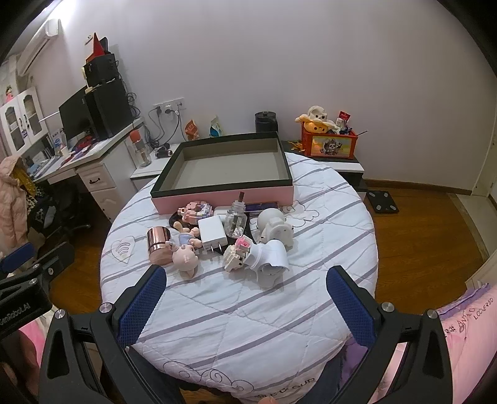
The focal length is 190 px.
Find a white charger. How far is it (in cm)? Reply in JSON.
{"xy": [212, 233], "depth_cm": 30.1}
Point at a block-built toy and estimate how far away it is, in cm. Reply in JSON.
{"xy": [235, 256], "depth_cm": 26.2}
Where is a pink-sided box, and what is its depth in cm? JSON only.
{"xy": [226, 194], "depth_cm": 35.3}
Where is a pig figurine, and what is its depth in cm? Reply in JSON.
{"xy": [184, 258], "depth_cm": 26.5}
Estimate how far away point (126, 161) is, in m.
1.059
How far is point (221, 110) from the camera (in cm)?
114.7
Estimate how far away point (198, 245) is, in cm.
29.6
